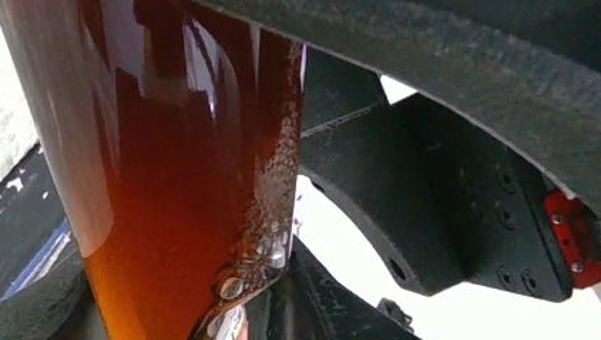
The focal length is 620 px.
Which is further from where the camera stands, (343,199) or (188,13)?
(343,199)

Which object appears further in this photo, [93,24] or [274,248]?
[274,248]

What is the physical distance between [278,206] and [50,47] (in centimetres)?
4.4

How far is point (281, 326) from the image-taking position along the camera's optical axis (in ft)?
0.370

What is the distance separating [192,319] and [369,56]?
0.056 m

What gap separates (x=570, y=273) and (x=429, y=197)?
1.64 inches

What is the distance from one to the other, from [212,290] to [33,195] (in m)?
0.232

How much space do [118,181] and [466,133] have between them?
8.1 centimetres

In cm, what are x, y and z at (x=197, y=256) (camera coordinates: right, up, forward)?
(-1.6, -1.4, 9.5)

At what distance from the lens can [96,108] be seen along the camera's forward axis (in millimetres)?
84

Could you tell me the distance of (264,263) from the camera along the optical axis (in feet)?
0.340

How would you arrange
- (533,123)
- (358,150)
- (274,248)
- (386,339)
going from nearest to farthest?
(533,123) → (386,339) → (274,248) → (358,150)

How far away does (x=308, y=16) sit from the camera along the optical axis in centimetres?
6.2

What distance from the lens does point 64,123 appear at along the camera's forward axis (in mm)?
86

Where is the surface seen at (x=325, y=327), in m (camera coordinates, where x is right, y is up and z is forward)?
(0.003, -0.022, 0.087)

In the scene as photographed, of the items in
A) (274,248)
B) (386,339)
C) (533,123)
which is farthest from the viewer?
(274,248)

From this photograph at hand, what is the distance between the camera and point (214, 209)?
92 millimetres

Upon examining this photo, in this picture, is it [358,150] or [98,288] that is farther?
[358,150]

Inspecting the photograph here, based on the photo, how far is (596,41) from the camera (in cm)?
7.1

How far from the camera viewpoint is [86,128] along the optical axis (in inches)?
3.36

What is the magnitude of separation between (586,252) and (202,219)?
0.261 ft

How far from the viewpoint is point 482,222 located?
5.83 inches

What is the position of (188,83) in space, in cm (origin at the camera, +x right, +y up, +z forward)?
(-1.6, 1.2, 8.5)
